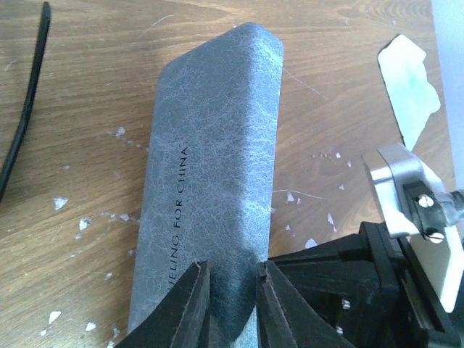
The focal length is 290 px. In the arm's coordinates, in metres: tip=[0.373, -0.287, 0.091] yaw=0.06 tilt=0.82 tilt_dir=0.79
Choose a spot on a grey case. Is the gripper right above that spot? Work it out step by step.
Grey case: at (208, 191)
Where the gripper would land: (233, 278)
Error right in the image ≈ -0.004 m
Error up in the image ≈ 0.029 m
Image right, in the arm's axes = (cos(yaw), sin(yaw)) = (cos(0.06), sin(0.06)) = (0.998, 0.060)
Image up, in the arm's axes = (-sin(yaw), cos(yaw)) = (-0.060, 0.998)
Move = error right × image right + error up × image up = -0.004 × (0.998, 0.060) + 0.029 × (-0.060, 0.998) = (-0.006, 0.029) m
Target = tip + move = (0.373, -0.287) + (-0.006, 0.029) = (0.367, -0.258) m
Length of the move = √((-0.006)² + 0.029²) = 0.030 m
Lined up (within 0.02 m)? 0.030 ≥ 0.02, so no
